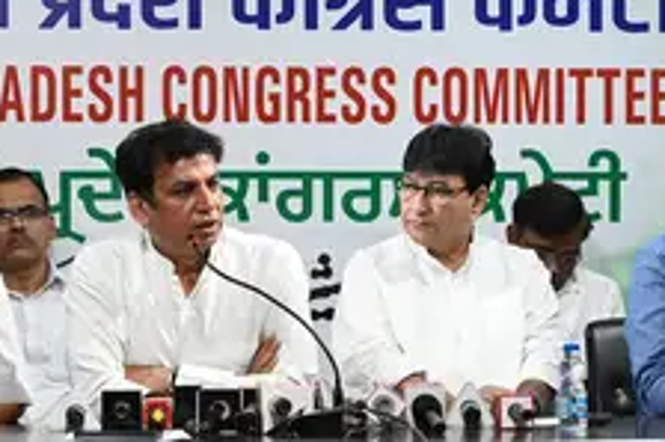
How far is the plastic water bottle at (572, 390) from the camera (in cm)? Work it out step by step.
Edge pixels: (572, 341), (572, 428)
True size ≈ 20.4 cm
Size in the image = 428 − 341 = 87 px
Focal length ≈ 2660 px
Depth = focal length × true size ÷ size in the image = 2660 × 20.4 ÷ 87 = 623.7 cm
